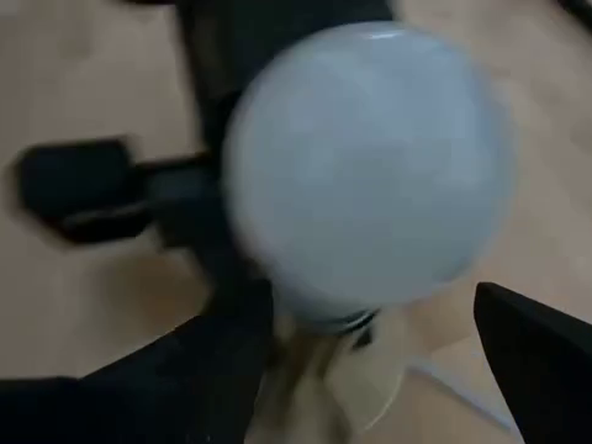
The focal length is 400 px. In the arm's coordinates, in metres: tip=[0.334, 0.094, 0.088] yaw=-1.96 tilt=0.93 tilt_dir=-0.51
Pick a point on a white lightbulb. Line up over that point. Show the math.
White lightbulb: pixel (370, 156)
Going straight down, the gripper lands at: (373, 292)
Gap right in the image ~ -0.012 m
Gap up in the image ~ 0.008 m
Image right, in the arm's axes = (cos(yaw), sin(yaw)) = (cos(-1.96), sin(-1.96)) = (-0.379, -0.925)
Image up, in the arm's axes = (-sin(yaw), cos(yaw)) = (0.925, -0.379)
Move = gap right * image right + gap up * image up = -0.012 * (-0.379, -0.925) + 0.008 * (0.925, -0.379) = (0.012, 0.008) m
Goal = tip + move = (0.334, 0.094) + (0.012, 0.008) = (0.346, 0.102) m
Length of the move = sqrt(0.012**2 + 0.008**2) = 0.014 m
Lined up to begin with (within 0.02 m)? 0.014 < 0.02, so yes
